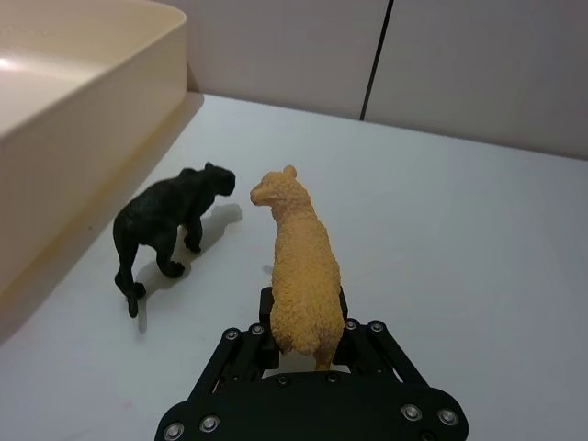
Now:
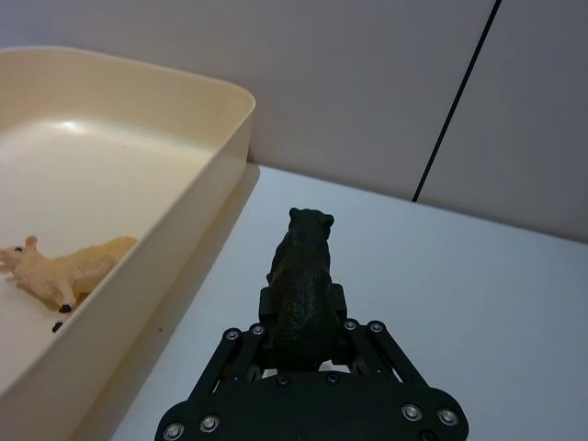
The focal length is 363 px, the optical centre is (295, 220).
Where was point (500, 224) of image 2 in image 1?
[445, 137]
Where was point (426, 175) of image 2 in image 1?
[370, 92]
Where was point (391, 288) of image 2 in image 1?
[331, 190]
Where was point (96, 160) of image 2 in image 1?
[32, 95]
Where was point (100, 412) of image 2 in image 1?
[30, 296]
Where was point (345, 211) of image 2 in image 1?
[289, 130]
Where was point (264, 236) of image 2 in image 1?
[204, 153]
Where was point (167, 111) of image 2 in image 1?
[102, 42]
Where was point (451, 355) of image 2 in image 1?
[384, 240]
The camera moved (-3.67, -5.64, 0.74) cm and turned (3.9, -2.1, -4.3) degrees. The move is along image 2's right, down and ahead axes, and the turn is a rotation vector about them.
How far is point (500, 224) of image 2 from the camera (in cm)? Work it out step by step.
Same point in image 1: (445, 137)
Lens distortion: small
With the camera's turn undone = (445, 137) rotated by (-3.9, 2.1, 4.3) degrees = (464, 173)
Shift in y = 173 - 224 = -51 px
Pixels from centre = 173 - 220 = -47 px
Depth = (focal length * move down - pixels from centre * move ahead) / shift = (363 * (-5.64) - (-47) * 0.74) / (-51) = (-2047.32 - (-34.78)) / (-51) = -2012.54 / (-51) = 39.5 cm
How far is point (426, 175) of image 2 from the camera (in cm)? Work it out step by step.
Same point in image 1: (370, 92)
Lens distortion: small
With the camera's turn undone = (370, 92) rotated by (-3.9, 2.1, 4.3) degrees = (391, 125)
Shift in y = 125 - 175 = -50 px
Pixels from centre = 125 - 220 = -95 px
Depth = (focal length * move down - pixels from centre * move ahead) / shift = (363 * (-5.64) - (-95) * 0.74) / (-50) = (-2047.32 - (-70.3)) / (-50) = -1977.02 / (-50) = 39.5 cm
